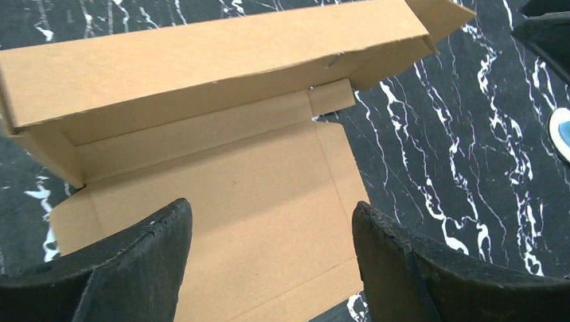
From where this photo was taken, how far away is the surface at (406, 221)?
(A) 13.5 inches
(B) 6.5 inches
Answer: A
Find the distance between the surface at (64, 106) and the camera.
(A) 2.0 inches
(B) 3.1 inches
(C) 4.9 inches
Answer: C
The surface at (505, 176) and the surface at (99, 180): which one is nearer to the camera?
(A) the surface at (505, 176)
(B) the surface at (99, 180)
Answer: B
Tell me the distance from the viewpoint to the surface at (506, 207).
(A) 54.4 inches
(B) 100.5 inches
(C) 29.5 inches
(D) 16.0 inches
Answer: D
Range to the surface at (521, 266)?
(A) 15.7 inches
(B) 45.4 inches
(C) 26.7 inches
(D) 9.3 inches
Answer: A
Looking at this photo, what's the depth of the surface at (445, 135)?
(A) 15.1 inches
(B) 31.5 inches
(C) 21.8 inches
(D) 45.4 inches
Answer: A
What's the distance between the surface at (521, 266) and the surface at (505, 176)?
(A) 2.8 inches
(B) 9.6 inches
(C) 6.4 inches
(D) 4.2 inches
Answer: D
